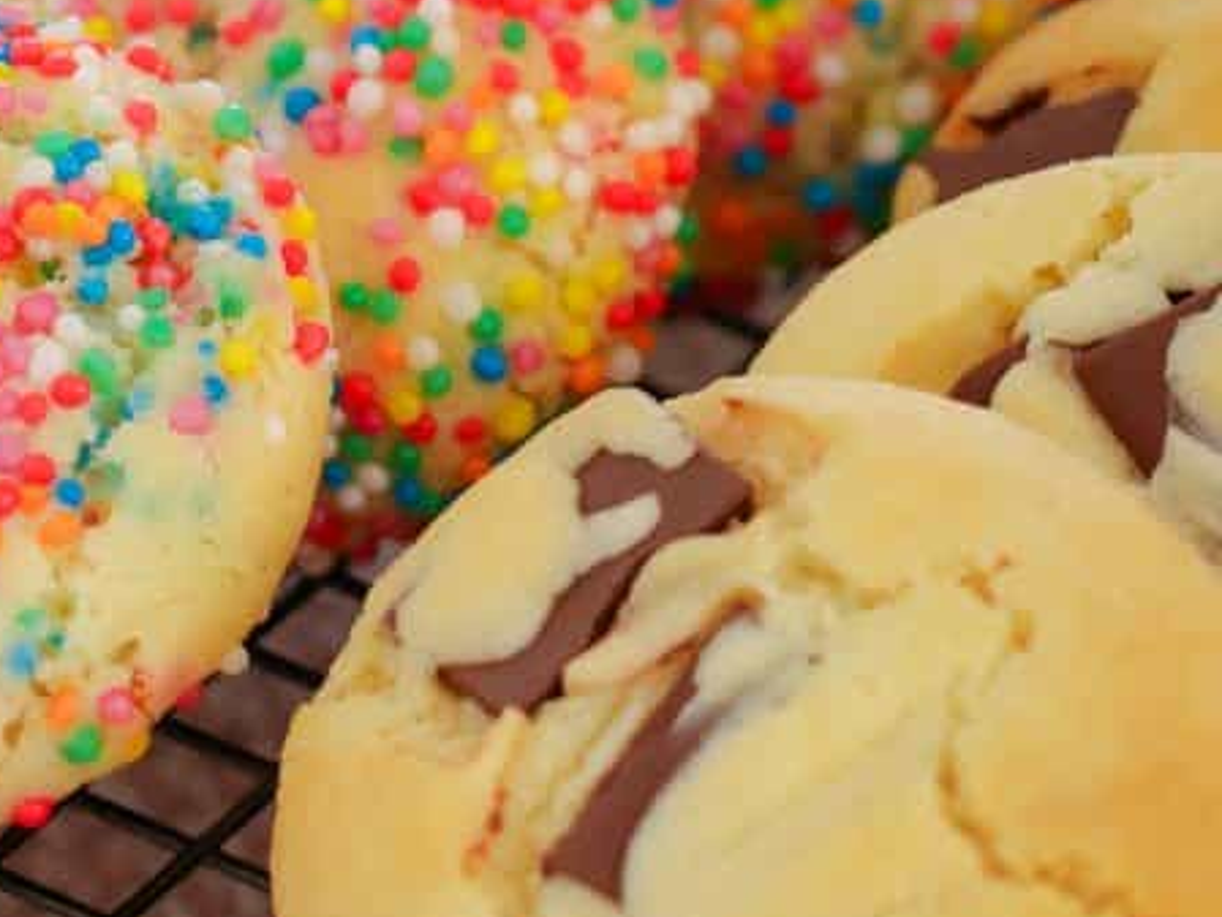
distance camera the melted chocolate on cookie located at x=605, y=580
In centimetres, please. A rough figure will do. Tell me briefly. It's roughly 36 cm from the lens.
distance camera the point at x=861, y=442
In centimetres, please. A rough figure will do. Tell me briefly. It's roughly 36 cm from the lens.
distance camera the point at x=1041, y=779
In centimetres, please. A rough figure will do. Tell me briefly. It's roughly 35 cm from the lens.
